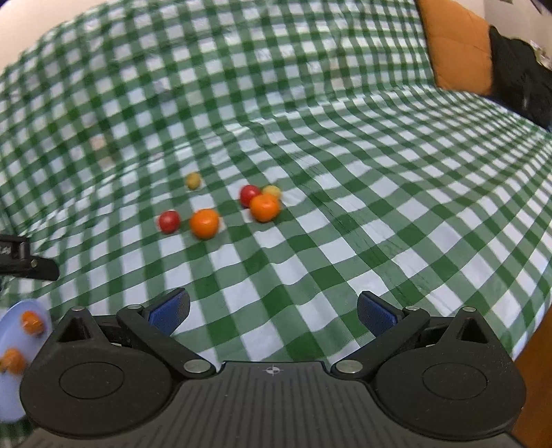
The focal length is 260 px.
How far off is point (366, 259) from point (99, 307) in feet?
1.061

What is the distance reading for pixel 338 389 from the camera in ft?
0.156

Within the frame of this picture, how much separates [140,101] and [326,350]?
565mm

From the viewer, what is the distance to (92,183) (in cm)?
46.9

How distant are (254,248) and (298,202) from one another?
3.59 inches

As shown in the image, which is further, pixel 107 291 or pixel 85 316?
pixel 107 291

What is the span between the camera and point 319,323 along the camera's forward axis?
0.215m

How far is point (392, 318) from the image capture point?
0.088 m

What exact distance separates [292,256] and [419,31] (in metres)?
0.915

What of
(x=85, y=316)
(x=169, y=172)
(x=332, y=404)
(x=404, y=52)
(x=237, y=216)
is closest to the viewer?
(x=332, y=404)

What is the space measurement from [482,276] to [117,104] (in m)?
0.685

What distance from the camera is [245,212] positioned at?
13.50 inches

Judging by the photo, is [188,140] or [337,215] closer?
[337,215]

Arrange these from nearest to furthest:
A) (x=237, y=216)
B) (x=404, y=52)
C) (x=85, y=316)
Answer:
(x=85, y=316) < (x=237, y=216) < (x=404, y=52)

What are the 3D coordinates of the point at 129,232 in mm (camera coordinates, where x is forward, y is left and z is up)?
(348, 223, -3)

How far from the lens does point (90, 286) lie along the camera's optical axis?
28.2 centimetres

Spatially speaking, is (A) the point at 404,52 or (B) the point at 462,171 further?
(A) the point at 404,52

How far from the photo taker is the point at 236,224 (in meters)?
0.328

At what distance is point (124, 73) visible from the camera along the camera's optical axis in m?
0.404

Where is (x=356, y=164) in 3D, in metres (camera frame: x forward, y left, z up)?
(0.384, -0.129, 0.105)

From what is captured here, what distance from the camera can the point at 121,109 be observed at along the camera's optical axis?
1.429 feet

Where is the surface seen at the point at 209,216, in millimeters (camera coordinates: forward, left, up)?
(310, 82, 16)

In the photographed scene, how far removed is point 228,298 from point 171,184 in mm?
261
